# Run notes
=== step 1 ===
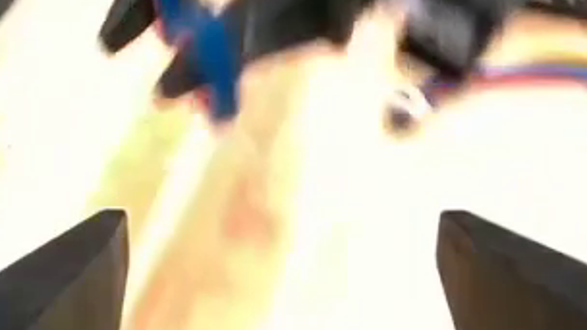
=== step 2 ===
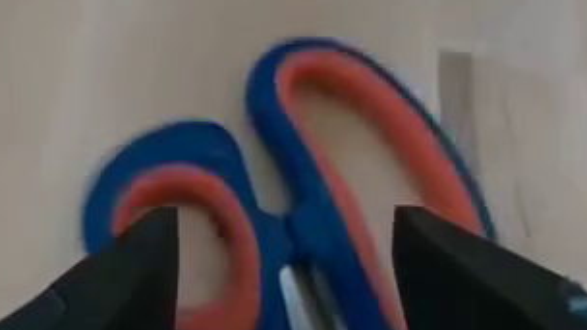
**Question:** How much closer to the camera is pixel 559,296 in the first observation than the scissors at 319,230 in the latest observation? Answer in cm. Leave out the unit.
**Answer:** 5.3

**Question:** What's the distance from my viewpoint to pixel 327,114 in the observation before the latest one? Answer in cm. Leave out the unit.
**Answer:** 46.2

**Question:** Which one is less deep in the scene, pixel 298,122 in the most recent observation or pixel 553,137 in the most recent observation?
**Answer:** pixel 298,122 in the most recent observation

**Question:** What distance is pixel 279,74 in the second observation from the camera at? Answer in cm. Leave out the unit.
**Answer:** 14.5

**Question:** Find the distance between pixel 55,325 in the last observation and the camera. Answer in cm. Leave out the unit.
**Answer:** 6.3

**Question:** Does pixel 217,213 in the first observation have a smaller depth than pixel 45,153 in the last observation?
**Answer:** No

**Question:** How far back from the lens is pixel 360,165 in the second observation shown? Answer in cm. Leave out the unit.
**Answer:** 14.8

